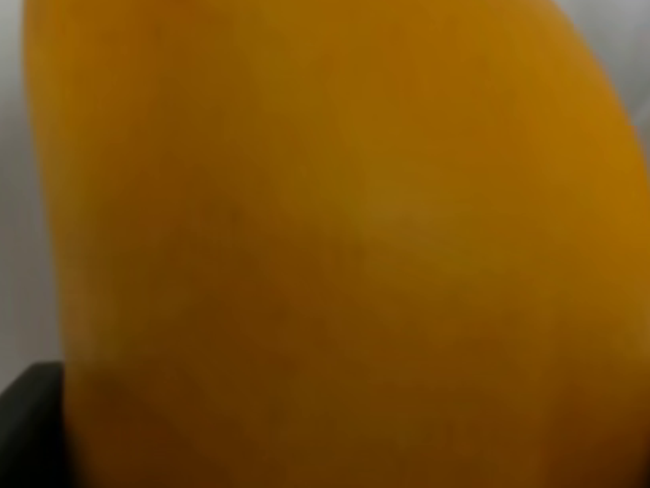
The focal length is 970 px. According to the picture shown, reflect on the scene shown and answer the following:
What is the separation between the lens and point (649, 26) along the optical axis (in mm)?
210

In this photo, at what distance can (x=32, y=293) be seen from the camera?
0.536ft

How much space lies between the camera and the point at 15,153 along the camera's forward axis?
0.162 metres

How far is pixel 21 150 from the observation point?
16.2 cm

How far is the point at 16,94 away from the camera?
16.2 cm

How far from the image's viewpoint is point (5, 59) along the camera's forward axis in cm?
16.1
